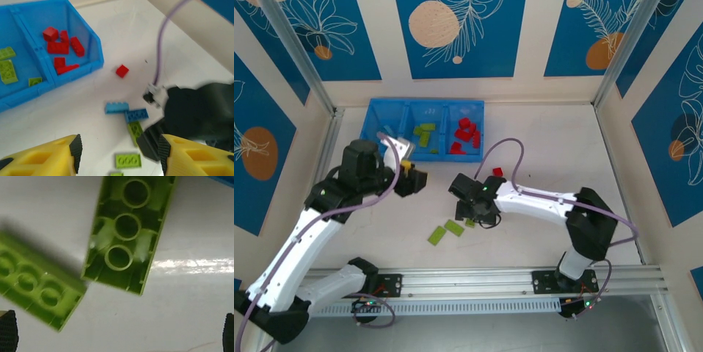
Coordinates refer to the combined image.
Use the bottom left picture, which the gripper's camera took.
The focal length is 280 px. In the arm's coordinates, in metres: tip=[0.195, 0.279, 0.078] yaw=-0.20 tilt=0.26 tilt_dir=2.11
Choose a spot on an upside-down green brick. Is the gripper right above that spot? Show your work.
Upside-down green brick: at (131, 222)
Spot straight below the gripper: (137, 269)
Error right in the picture ~ -0.003 m
Error up in the picture ~ 0.024 m
Picture right, in the arm's axes = (cos(yaw), sin(yaw)) = (cos(-0.20), sin(-0.20)) = (0.980, -0.199)
Picture up, in the arm's axes = (-sin(yaw), cos(yaw)) = (0.199, 0.980)
Move = error right * picture right + error up * picture up = -0.003 * (0.980, -0.199) + 0.024 * (0.199, 0.980) = (0.002, 0.024) m
New position = tip + move = (0.195, 0.279) + (0.002, 0.024) = (0.197, 0.303) m
Distance to move = sqrt(0.002**2 + 0.024**2) = 0.024 m
Lined up (within 0.02 m)? 0.024 >= 0.02, so no
